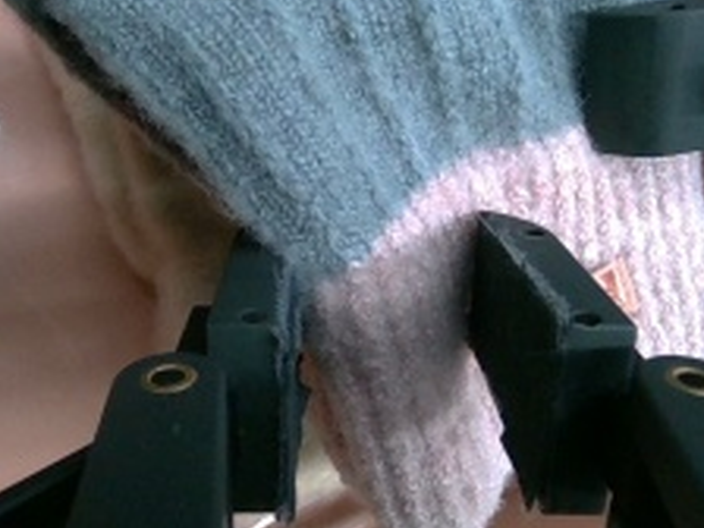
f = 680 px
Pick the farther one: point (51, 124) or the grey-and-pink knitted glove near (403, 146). Point (51, 124).
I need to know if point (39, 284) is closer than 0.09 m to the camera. no
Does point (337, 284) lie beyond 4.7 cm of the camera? yes
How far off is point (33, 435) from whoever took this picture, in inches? Around 6.4 in.
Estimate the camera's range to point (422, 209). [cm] 9.0 cm, roughly.
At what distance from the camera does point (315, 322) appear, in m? Roughly 0.087 m.
